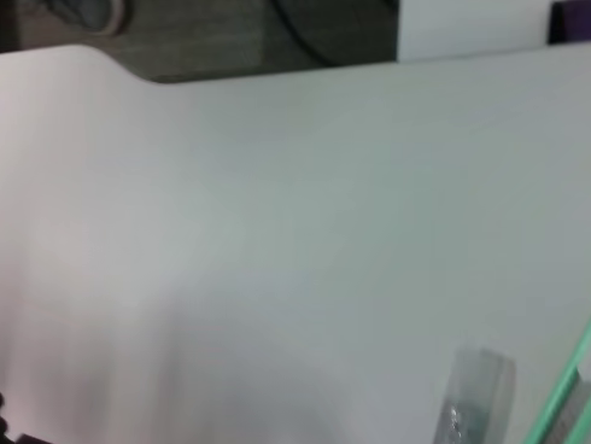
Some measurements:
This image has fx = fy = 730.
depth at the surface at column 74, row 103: 36.7 centimetres
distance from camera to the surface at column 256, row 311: 30.8 centimetres
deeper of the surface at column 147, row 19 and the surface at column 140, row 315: The surface at column 147, row 19
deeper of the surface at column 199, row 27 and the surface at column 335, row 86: The surface at column 199, row 27
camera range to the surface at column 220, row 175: 32.2 centimetres
